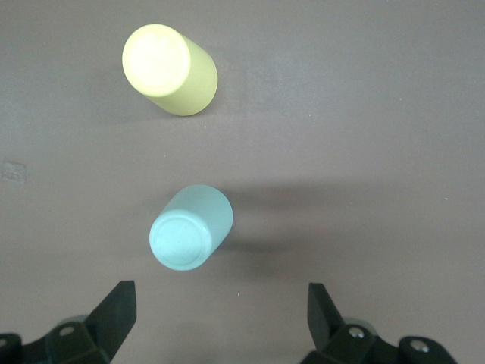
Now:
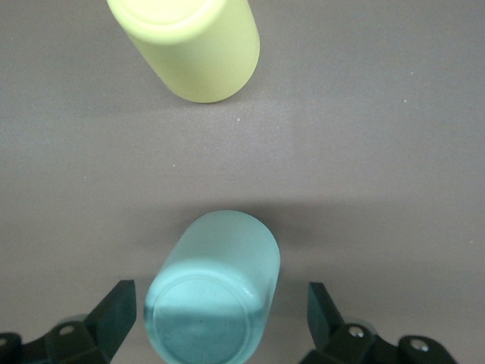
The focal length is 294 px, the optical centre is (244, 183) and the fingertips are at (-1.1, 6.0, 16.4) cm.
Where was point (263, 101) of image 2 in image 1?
[220, 114]
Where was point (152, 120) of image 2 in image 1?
[149, 127]
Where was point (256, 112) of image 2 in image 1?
[216, 122]
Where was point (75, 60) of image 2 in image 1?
[97, 87]
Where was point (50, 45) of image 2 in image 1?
[80, 77]
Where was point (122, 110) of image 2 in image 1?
[129, 119]
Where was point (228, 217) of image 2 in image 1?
[199, 189]
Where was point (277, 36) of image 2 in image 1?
[229, 72]
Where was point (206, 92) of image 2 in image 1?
[183, 111]
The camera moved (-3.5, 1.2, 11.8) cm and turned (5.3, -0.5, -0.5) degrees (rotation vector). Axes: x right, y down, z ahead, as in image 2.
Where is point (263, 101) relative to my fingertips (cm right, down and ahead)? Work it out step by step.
In image 1: (220, 114)
Lens distortion: small
With the camera's turn undone = (220, 114) rotated by (-5.3, 0.5, 0.5) degrees = (223, 142)
Parallax in y = 142 - 101 = 41 px
Pixels from centre = 142 - 183 = -41 px
Depth = (focal length * move down - pixels from centre * move ahead) / parallax = (294 * 1.2 - (-41) * 11.8) / 41 = (352.8 - (-483.8)) / 41 = 836.6 / 41 = 20.4 cm
Right of the camera = (x - centre x) * depth / focal length = (263 - 244) * 20.4 / 294 = 1.3 cm
Down from the camera = (y - centre y) * depth / focal length = (101 - 183) * 20.4 / 294 = -5.7 cm
From the fingertips = (right, down, depth) - fingertips = (1.3, -5.7, 20.4) - (-1.1, 6.0, 16.4) = (2.4, -11.7, 4.0) cm
Is that point where the fingertips would close? no
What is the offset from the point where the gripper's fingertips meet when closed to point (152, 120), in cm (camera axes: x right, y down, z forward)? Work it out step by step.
In image 1: (149, 127)
Lens distortion: small
With the camera's turn undone = (149, 127) rotated by (-5.3, 0.5, 0.5) degrees = (153, 154)
Parallax in y = 154 - 120 = 34 px
Pixels from centre = 154 - 183 = -29 px
Depth = (focal length * move down - pixels from centre * move ahead) / parallax = (294 * 1.2 - (-29) * 11.8) / 34 = (352.8 - (-342.2)) / 34 = 695 / 34 = 20.4 cm
Right of the camera = (x - centre x) * depth / focal length = (152 - 244) * 20.4 / 294 = -6.4 cm
Down from the camera = (y - centre y) * depth / focal length = (120 - 183) * 20.4 / 294 = -4.4 cm
From the fingertips = (right, down, depth) - fingertips = (-6.4, -4.4, 20.4) - (-1.1, 6.0, 16.4) = (-5.3, -10.4, 4.0) cm
Is that point where the fingertips would close? no
